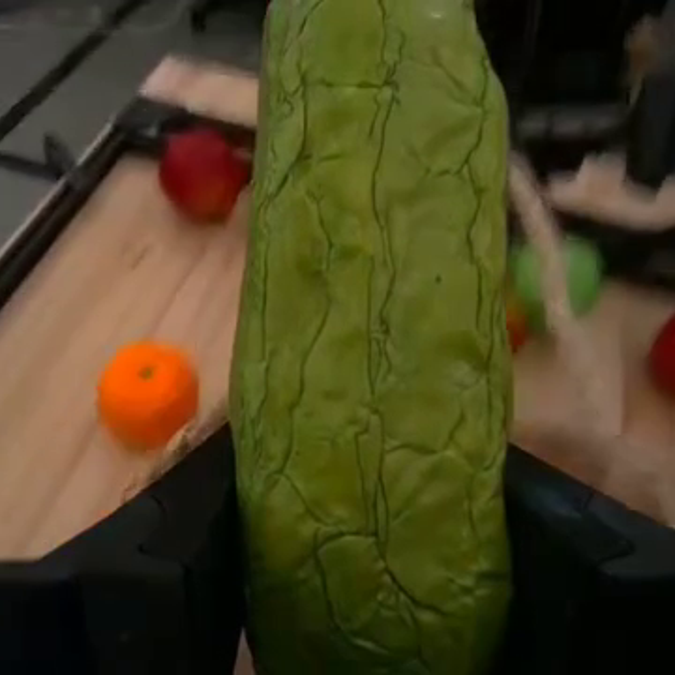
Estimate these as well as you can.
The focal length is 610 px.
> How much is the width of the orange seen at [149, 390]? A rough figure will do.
Roughly 73mm.
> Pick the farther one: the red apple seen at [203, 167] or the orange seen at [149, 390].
The red apple.
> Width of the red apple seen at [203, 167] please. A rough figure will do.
Roughly 76mm.
